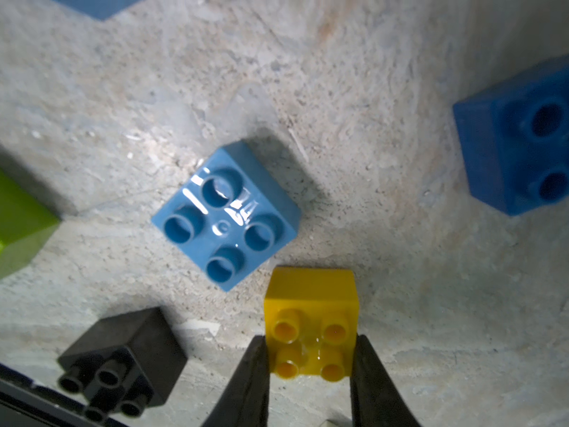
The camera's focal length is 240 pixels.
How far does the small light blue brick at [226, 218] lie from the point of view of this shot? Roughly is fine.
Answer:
Close to 3 inches.
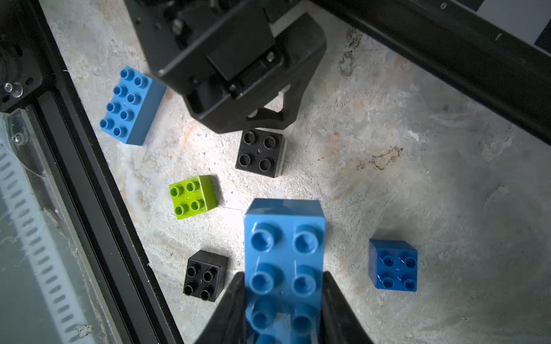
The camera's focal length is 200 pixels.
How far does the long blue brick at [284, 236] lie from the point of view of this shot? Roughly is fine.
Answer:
Close to 3 inches.
